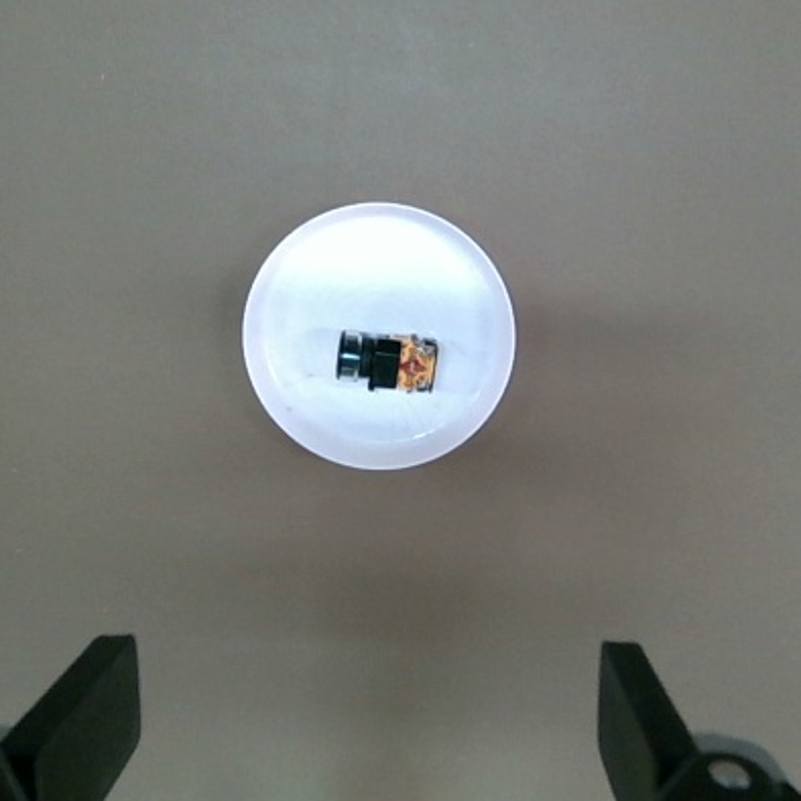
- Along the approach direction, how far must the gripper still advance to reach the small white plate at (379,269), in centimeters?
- It's 38.9 cm.
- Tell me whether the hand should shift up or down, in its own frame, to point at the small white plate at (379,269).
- You'd move up.
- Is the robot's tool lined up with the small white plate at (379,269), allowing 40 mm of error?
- no
